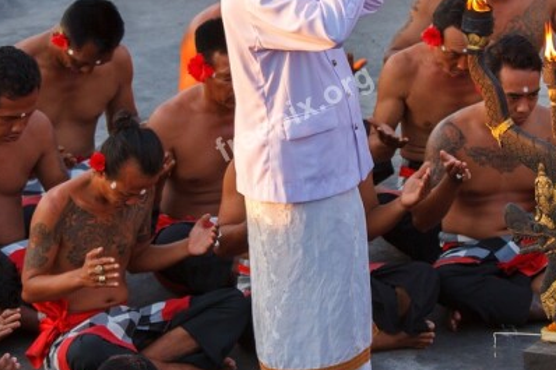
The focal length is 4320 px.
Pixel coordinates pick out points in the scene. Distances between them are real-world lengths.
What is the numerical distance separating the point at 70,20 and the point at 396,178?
2244 millimetres

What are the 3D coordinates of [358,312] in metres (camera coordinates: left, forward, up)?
(-0.26, 14.14, -0.42)

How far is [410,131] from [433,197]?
9.05 feet

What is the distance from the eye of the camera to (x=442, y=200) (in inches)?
651

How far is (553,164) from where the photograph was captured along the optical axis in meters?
13.2

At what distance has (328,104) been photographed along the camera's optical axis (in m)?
13.9

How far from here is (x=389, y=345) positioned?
16.5m

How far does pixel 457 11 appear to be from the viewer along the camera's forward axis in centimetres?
1832

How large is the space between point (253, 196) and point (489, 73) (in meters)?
1.19

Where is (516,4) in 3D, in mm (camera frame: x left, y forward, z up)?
(-1090, 19778, 825)

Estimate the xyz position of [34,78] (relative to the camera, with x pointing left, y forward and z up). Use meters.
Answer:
(0.96, 17.06, 0.42)

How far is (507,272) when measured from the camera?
55.9ft

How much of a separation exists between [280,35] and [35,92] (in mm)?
3733

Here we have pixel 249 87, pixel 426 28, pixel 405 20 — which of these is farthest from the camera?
pixel 405 20

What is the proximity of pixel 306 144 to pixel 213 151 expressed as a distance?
13.8ft

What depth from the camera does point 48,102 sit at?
64.1 ft

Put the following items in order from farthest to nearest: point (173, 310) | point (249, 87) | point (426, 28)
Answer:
1. point (426, 28)
2. point (173, 310)
3. point (249, 87)

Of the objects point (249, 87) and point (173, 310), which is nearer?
point (249, 87)

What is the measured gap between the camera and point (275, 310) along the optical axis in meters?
14.1

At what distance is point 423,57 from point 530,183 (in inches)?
56.5

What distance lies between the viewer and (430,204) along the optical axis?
54.5 ft

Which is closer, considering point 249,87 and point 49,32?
point 249,87
